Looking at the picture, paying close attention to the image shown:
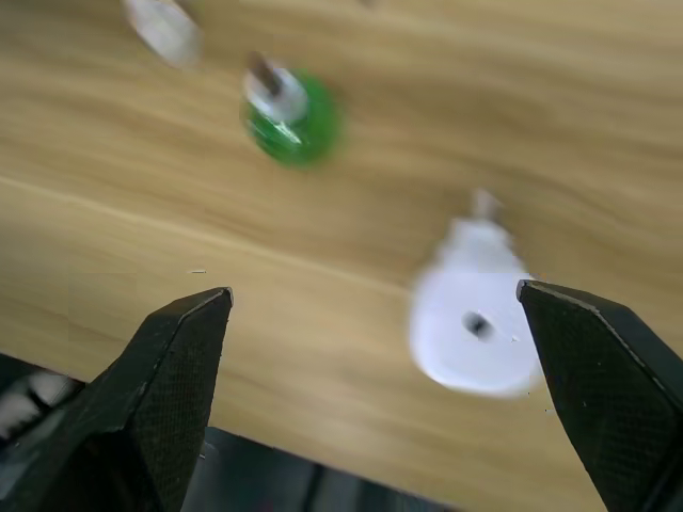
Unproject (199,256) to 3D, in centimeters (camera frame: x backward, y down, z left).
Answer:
(-23.1, 0.1, 7.9)

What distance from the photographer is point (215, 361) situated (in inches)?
3.59

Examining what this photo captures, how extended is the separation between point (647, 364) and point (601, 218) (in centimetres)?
16.7

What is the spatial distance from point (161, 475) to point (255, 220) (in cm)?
17.4

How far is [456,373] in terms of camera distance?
0.173 m

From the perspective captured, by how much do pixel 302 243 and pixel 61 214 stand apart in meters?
0.145

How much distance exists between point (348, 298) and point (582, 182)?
0.132 meters

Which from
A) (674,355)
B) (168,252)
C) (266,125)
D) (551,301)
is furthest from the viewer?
(168,252)

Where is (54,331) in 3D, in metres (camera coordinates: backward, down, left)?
(-0.240, 0.045, 0.167)

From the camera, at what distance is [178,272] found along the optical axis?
23.2 cm

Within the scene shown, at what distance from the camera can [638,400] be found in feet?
0.207

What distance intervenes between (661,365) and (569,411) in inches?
0.93

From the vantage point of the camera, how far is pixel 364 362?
0.220m

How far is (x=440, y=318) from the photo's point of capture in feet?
0.573

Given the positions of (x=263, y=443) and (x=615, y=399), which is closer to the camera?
(x=615, y=399)

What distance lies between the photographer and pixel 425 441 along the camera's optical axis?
214mm

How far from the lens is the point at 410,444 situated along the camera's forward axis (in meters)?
0.215

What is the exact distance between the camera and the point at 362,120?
220mm

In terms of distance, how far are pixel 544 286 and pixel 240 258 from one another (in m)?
0.167

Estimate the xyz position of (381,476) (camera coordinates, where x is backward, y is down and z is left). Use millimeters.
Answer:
(-217, 116, -21)

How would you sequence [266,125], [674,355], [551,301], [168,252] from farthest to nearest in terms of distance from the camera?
1. [168,252]
2. [266,125]
3. [551,301]
4. [674,355]

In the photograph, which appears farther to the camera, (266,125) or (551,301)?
(266,125)

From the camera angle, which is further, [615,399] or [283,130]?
[283,130]
